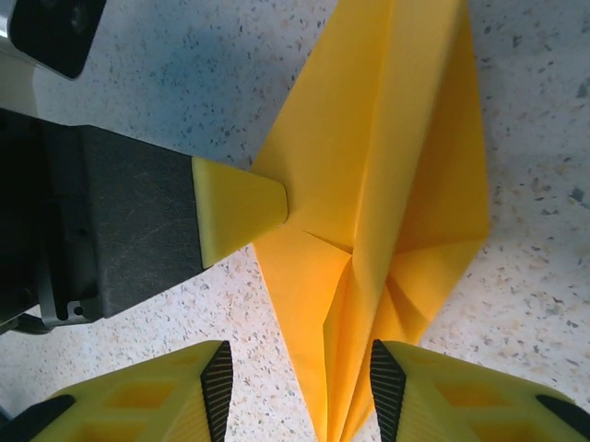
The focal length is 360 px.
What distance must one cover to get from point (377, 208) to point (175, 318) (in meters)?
0.16

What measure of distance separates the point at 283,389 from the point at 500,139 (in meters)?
0.15

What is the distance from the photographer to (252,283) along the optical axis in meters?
0.19

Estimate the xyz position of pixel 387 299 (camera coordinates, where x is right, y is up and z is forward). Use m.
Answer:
(0.033, -0.027, 0.131)

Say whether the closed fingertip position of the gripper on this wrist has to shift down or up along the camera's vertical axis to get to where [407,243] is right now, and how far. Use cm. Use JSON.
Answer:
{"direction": "up", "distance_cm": 2.8}

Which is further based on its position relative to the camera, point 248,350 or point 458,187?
point 248,350

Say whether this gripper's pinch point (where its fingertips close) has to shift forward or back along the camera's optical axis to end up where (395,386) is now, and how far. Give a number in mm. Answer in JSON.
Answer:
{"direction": "back", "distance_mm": 20}

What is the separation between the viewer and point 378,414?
87mm

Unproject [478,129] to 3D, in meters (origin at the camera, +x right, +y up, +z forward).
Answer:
(0.062, 0.032, 0.121)

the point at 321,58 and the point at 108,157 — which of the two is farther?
the point at 321,58

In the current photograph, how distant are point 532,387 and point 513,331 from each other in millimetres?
69

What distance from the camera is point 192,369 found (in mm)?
72

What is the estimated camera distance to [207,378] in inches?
2.85

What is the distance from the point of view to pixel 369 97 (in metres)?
0.14

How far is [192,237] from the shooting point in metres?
0.11

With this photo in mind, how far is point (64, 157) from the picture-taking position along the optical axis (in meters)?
0.10

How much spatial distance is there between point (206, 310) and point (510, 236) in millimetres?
159

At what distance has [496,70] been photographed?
0.390 feet

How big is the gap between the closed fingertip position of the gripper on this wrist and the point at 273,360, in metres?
0.10

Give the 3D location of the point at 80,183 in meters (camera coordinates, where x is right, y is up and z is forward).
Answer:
(-0.063, 0.012, 0.105)

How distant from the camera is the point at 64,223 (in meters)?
0.11

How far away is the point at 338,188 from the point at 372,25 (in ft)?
0.20

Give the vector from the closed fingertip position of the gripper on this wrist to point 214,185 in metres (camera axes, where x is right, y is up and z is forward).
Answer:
(-0.026, 0.047, 0.017)

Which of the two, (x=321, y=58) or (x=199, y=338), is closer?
(x=321, y=58)

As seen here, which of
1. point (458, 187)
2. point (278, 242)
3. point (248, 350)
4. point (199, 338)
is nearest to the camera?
point (458, 187)

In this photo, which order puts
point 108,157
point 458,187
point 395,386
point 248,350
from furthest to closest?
point 248,350, point 458,187, point 108,157, point 395,386

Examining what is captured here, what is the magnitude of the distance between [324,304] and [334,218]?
0.121 ft
